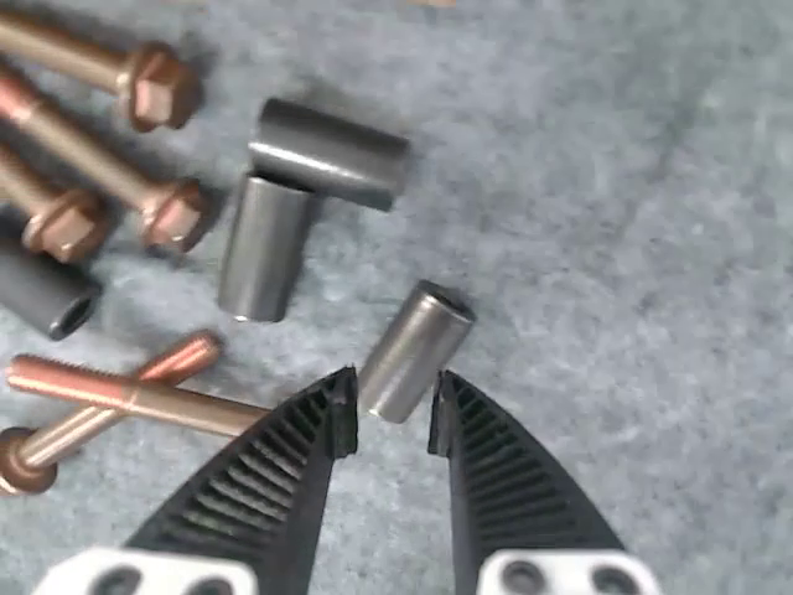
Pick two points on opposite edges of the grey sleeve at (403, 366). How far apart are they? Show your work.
Real size ≈ 3.9 cm
Edges: (372, 413), (453, 292)
Size in pixels = √((453 - 372)² + (413 - 292)²) = 146 px
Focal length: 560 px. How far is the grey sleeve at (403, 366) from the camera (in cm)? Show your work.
Distance from the camera = focal length · real size / size in pixels = 560 · 3.9 / 146 = 15.0 cm
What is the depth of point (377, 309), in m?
0.152
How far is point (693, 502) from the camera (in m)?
0.164
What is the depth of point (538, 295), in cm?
14.8
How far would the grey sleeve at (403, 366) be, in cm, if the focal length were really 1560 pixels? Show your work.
Distance from the camera = focal length · real size / size in pixels = 1560 · 3.9 / 146 = 41.7 cm
